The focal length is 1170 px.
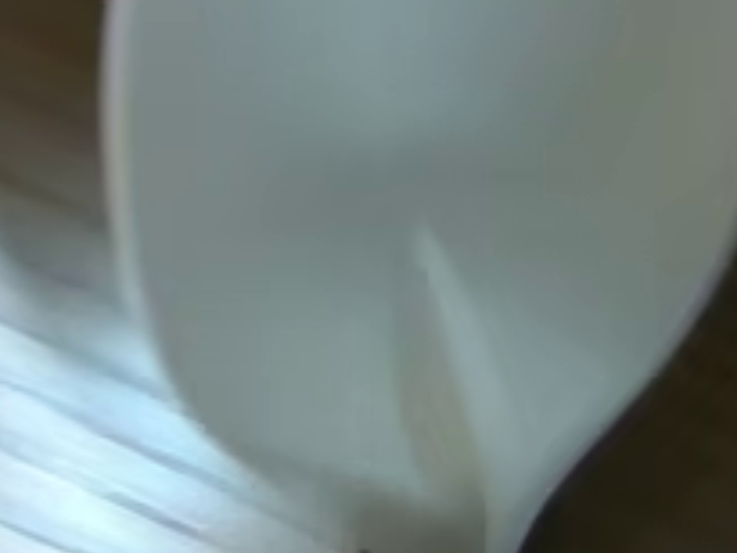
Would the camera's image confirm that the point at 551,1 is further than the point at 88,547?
No

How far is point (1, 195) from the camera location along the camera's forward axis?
0.078 metres

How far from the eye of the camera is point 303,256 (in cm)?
7.7

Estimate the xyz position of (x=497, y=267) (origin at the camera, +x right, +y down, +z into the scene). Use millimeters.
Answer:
(9, -1, 77)

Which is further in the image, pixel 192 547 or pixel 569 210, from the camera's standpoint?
pixel 192 547

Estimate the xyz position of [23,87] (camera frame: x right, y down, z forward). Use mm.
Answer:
(-21, -12, 73)

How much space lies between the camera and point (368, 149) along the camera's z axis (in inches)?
2.84

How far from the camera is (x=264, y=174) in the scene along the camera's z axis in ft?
0.241

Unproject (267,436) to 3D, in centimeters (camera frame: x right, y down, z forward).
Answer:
(-0.7, 1.2, 8.7)

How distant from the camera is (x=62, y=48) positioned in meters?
0.071

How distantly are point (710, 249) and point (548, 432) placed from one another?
19mm

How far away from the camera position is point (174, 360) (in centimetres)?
8.2

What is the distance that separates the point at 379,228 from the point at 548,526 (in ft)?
0.109

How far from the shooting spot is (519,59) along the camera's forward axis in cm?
6.9

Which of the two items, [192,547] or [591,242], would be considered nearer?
[591,242]

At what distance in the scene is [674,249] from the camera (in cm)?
7.7

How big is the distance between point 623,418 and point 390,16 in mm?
37

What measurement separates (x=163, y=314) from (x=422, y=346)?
18mm

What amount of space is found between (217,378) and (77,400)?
0.039 feet

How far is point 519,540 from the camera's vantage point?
9.3cm
